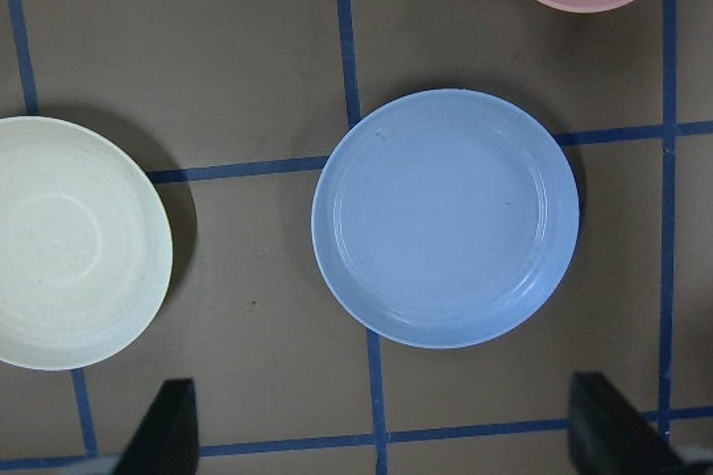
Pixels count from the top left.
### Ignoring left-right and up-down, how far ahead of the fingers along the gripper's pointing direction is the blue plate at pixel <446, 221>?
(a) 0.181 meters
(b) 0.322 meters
b

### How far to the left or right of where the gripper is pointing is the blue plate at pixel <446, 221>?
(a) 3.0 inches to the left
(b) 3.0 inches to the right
b

